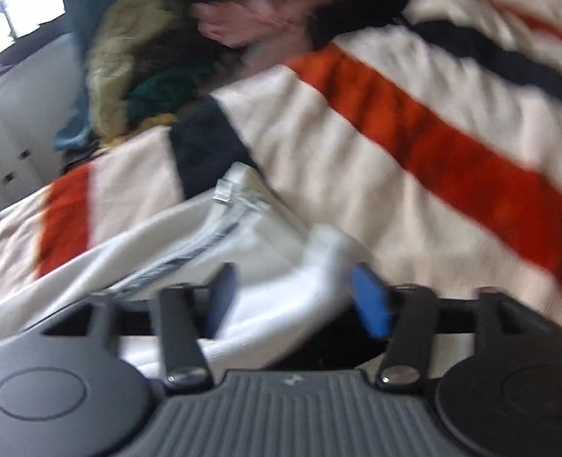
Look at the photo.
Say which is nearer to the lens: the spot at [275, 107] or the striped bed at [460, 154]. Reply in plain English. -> Between the spot at [275, 107] and the striped bed at [460, 154], the one that comes first in depth is the striped bed at [460, 154].
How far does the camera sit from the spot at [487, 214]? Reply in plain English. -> The range from the camera to the spot at [487, 214] is 246 millimeters.
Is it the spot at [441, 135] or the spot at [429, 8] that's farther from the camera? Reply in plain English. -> Measured from the camera, the farther of the spot at [441, 135] and the spot at [429, 8] is the spot at [429, 8].
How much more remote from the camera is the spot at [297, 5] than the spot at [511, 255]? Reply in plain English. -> The difference in camera distance, the spot at [297, 5] minus the spot at [511, 255], is 833 millimeters.
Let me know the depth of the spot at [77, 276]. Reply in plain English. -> The z-distance from the camera to the spot at [77, 276] is 316 millimeters.
